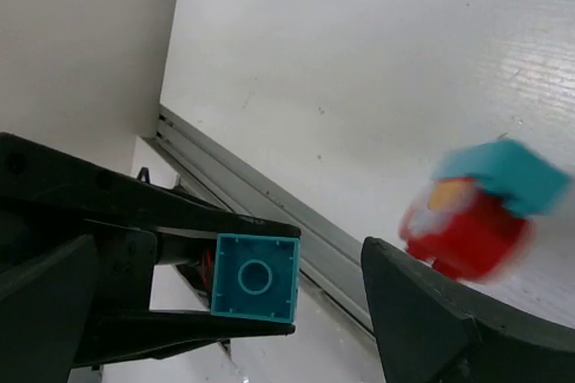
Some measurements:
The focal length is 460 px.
Q: Which direction, left or right, should a viewer glance to move from the red lego @ <451, 213> over to the cyan lego @ <255, 285> in this picture?
A: Left
Q: Would it be incorrect to say the cyan lego @ <255, 285> sits farther from the lens than the red lego @ <451, 213>?
A: Yes
Q: If a card slides sideways across the lens and the cyan lego @ <255, 285> is still visible after the red lego @ <451, 213> is hidden, which side did the card come from, left or right?
A: Right
Q: Reading the image from its top edge downward, does the cyan lego @ <255, 285> come after the red lego @ <451, 213>?
A: Yes
